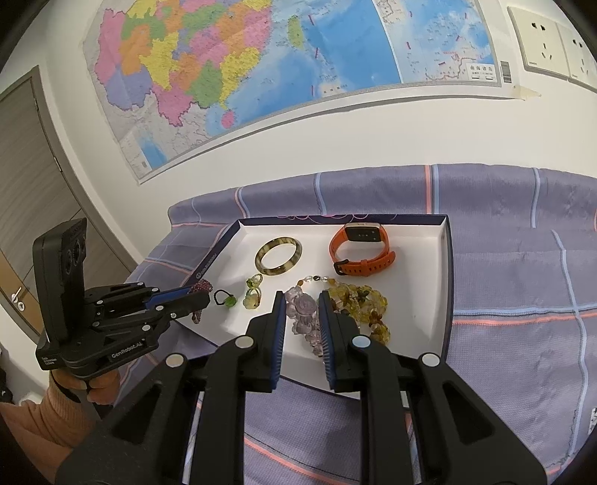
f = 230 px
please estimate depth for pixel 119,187 73.3 centimeters
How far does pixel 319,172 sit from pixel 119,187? 89.8 centimeters
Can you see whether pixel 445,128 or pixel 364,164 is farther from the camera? pixel 364,164
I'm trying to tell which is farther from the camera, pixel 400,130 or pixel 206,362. pixel 400,130
